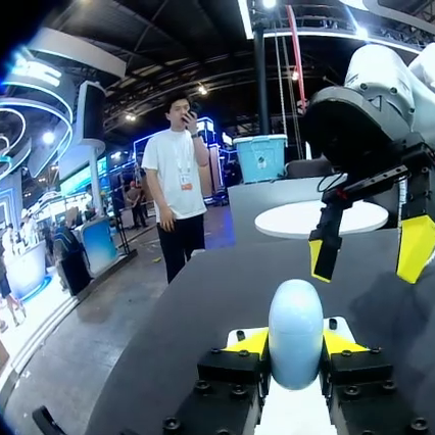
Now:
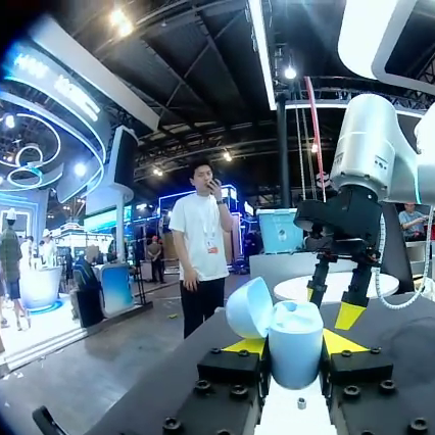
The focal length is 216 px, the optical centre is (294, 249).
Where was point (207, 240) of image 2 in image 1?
[182, 176]
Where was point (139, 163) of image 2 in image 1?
[110, 113]
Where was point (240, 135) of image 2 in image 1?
[215, 67]
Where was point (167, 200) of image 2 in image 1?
[142, 143]
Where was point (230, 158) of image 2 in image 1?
[205, 92]
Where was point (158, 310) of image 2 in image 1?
[143, 256]
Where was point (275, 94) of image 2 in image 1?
[252, 23]
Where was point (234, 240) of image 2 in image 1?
[213, 172]
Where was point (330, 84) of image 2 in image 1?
[314, 12]
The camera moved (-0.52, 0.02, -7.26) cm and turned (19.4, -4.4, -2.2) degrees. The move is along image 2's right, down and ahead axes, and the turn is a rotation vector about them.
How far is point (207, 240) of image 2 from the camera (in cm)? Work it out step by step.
Same point in image 1: (182, 176)
Lens distortion: too large to triangulate
Estimated depth ≈ 135.4 cm
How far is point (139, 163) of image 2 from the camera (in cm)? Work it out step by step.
Same point in image 1: (110, 113)
Lens distortion: too large to triangulate
Estimated depth ≈ 512.0 cm
